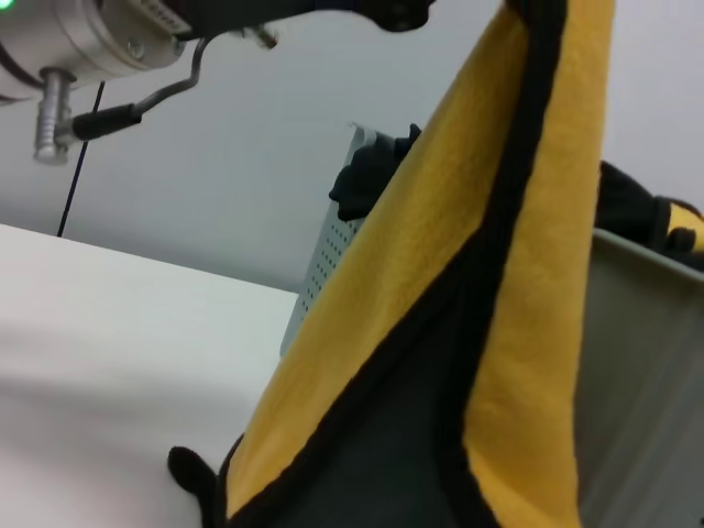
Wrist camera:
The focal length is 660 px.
Please determine how far apart the spot at (x=413, y=87) and the box wall at pixel (x=644, y=375) are. (in cm)
=> Best guess: 52.2 centimeters.
At what distance from the camera does the box wall at pixel (x=644, y=375) appear? (in cm)
=> Its depth is about 25.6 centimeters.
At what distance from the camera does the spot at (x=251, y=84) appear? (in cm)
=> The spot at (x=251, y=84) sits about 65.9 centimeters away.
please estimate depth for the spot at (x=215, y=237)
(in cm)
=> 71.0 centimeters from the camera.
From the camera, how far is the spot at (x=325, y=122)? (in cm)
=> I'd say 70.2 centimeters.
